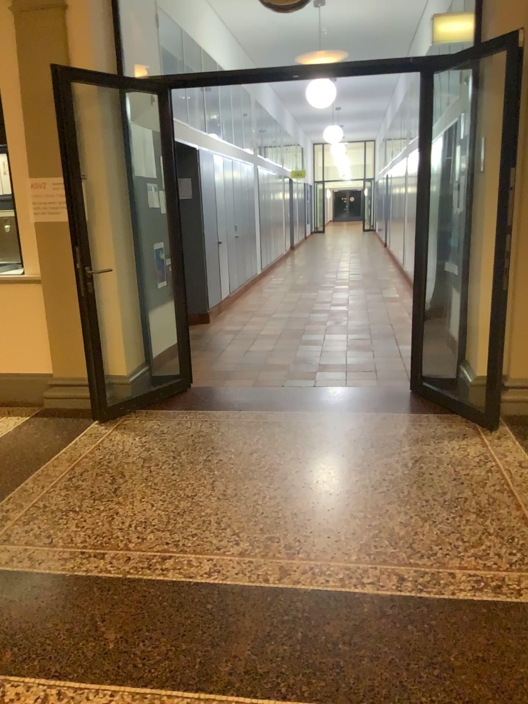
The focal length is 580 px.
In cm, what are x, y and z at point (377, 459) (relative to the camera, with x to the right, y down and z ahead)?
(65, 65, 330)

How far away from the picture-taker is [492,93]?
333cm

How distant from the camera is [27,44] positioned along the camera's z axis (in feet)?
12.9

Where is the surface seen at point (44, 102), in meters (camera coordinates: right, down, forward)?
(-1.53, -1.70, 4.08)

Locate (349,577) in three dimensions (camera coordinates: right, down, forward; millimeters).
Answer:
(338, 912, 2281)

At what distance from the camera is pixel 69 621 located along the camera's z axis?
2096 mm

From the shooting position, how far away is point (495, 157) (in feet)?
11.6

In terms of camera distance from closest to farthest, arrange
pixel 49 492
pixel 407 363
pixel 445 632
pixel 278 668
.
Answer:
pixel 278 668, pixel 445 632, pixel 49 492, pixel 407 363

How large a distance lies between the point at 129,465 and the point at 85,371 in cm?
109

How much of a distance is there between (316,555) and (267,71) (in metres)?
3.43

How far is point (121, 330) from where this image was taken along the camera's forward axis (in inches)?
175

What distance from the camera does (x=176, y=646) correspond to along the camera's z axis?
1955 millimetres

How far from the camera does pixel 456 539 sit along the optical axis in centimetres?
250

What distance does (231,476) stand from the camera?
319cm

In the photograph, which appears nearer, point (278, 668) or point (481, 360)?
point (278, 668)

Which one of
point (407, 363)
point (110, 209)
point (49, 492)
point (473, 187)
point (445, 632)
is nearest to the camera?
point (445, 632)

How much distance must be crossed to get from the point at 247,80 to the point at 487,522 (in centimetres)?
338

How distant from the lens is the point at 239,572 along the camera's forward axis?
2.35 meters

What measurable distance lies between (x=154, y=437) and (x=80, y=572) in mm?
1420

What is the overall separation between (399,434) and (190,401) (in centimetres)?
158

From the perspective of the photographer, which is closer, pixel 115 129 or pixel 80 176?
pixel 80 176

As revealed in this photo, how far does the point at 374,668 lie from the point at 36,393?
3397mm

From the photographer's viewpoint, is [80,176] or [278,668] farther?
[80,176]
